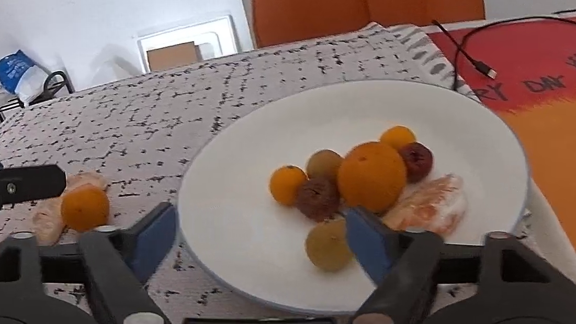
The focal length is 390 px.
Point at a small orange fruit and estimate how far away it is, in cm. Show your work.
Location: (288, 185)
Edges: (277, 202), (294, 166)
Apparent span = sqrt((294 - 277)^2 + (202 - 166)^2) = 40 px
Actual span: about 2.5 cm
Depth = focal length * actual span / apparent span = 390 * 2.5 / 40 = 24.4 cm
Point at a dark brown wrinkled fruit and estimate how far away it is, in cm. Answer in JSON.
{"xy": [318, 198], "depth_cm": 21.9}
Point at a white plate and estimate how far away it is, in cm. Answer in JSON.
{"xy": [353, 107], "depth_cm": 29.5}
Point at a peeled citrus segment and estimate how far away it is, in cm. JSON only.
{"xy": [431, 206], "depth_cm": 18.6}
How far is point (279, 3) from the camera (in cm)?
71.4
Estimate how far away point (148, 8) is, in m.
1.746
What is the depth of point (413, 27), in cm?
48.6
